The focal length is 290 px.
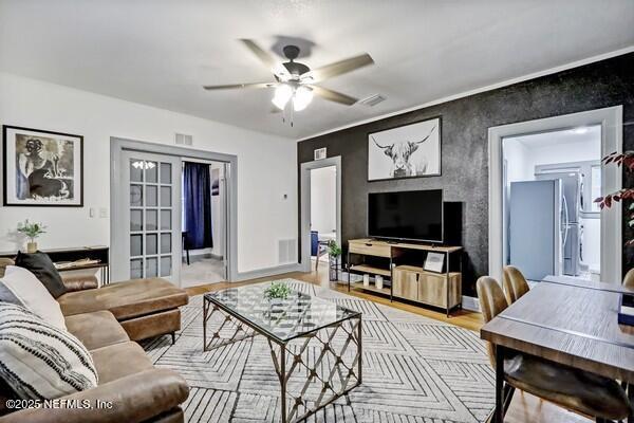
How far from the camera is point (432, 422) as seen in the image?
5.59 ft

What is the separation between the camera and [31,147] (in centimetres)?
328

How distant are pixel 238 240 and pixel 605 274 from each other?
471cm

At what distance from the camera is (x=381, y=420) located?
1.72m

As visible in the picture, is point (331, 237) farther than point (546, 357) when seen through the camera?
Yes

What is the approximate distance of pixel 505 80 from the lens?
10.6ft

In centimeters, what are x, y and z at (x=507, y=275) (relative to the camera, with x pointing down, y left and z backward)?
(43, -128, -197)

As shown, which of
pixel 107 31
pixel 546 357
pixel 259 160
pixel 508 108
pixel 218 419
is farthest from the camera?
pixel 259 160

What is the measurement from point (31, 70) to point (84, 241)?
193cm

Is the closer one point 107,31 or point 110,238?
point 107,31

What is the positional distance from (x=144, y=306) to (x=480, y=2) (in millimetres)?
3403

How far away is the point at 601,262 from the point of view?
2.75 meters

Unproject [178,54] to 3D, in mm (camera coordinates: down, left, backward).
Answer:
(-1432, 1268, -2684)

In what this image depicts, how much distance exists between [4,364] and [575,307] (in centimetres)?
241

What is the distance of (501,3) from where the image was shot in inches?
79.7

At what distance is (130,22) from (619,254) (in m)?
4.55

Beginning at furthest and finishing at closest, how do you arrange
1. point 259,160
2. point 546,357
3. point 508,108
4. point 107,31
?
point 259,160, point 508,108, point 107,31, point 546,357

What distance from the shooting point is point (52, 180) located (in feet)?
11.2

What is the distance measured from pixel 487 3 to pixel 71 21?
3.05m

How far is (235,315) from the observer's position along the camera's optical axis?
212cm

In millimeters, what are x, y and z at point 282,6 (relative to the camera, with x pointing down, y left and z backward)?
(-1424, 239, -2049)

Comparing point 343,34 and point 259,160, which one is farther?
point 259,160

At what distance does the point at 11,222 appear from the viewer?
3191 mm
